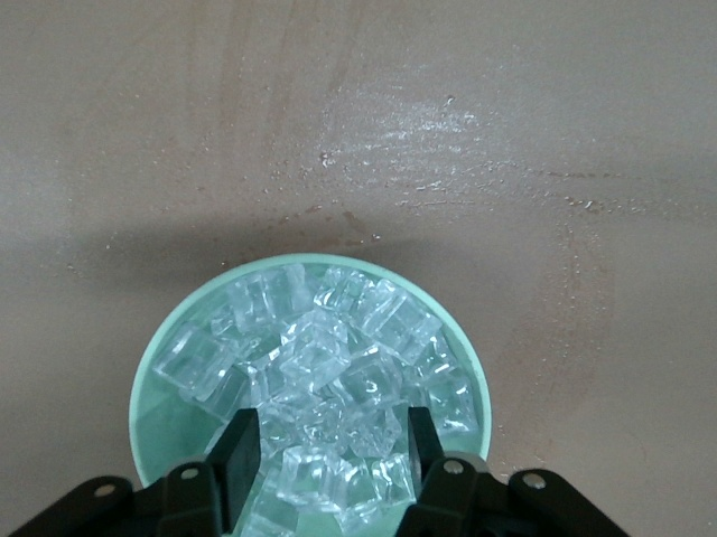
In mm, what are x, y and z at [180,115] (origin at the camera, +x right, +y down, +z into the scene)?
(-80, -69, 192)

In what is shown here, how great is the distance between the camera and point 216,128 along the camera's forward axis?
0.19m

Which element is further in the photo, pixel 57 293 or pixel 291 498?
pixel 57 293

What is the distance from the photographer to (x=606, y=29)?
192 millimetres

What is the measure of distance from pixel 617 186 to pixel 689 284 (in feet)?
0.21

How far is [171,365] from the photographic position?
0.16m

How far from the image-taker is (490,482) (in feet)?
0.37

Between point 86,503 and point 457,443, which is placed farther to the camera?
point 457,443

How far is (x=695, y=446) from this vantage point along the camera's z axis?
226mm

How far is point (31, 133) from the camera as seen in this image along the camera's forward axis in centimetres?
19.0

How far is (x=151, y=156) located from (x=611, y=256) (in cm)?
22.0

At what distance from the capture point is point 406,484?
178 mm

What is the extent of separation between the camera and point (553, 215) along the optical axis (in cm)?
20.4

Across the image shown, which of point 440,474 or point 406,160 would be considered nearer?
point 440,474

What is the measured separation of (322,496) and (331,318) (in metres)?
0.08

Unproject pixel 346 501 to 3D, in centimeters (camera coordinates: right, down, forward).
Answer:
(-0.6, 9.7, 18.0)

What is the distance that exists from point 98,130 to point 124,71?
0.094 feet

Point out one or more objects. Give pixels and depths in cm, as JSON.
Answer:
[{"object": "bowl", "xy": [151, 380], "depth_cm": 15.8}, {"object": "ice", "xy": [326, 348], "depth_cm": 17.4}]
